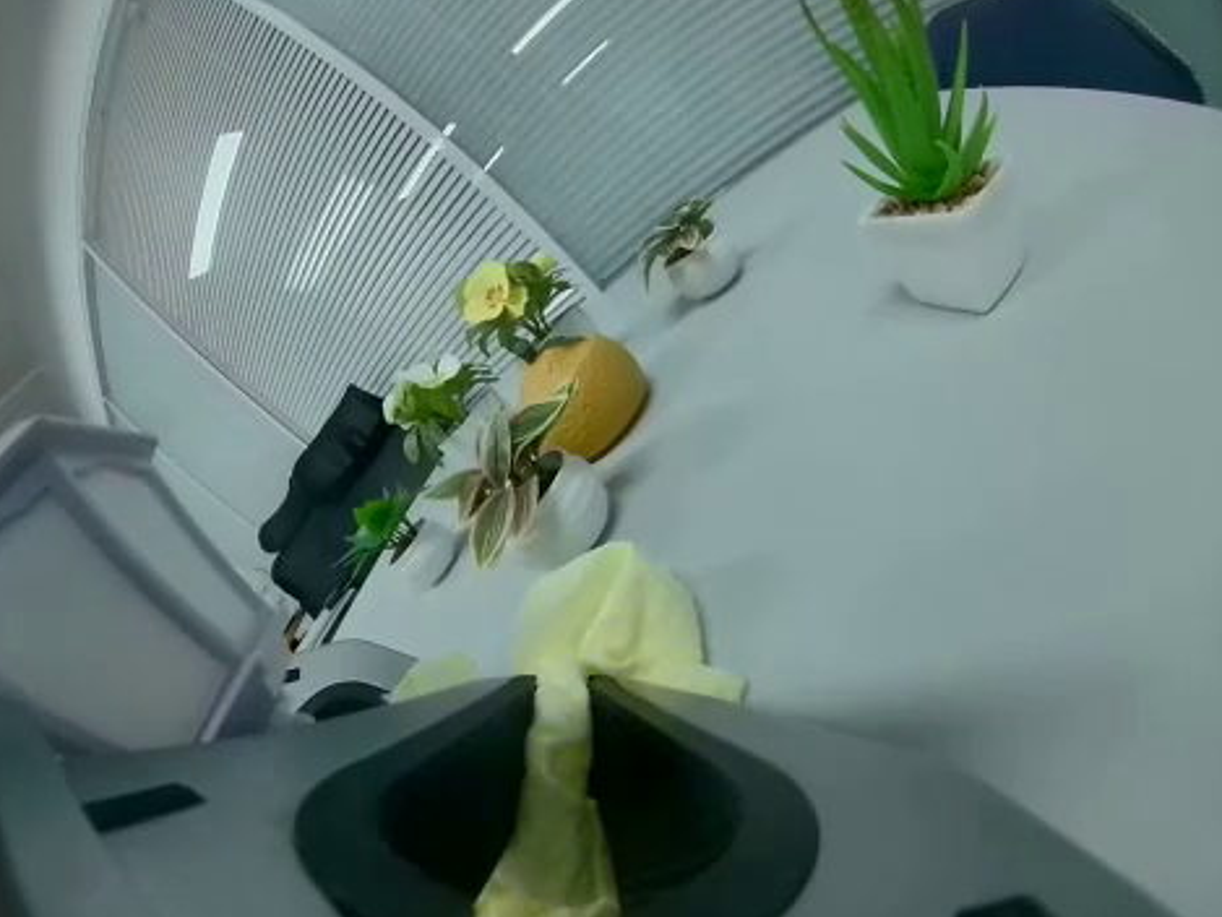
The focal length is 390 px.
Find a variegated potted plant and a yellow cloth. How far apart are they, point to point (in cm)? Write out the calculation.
Variegated potted plant: pixel (527, 498), depth ~ 17.1 cm
Yellow cloth: pixel (613, 613), depth ~ 11.9 cm
Difference in the image plane ~ 4.6 cm
Depth difference = 17.1 - 11.9 = 5.2 cm
Total distance = sqrt(difference in the image plane**2 + depth difference**2) = sqrt(4.6**2 + 5.2**2) = 6.9 cm
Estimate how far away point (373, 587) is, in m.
0.536
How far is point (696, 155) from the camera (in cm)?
53.2
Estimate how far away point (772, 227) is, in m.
0.303
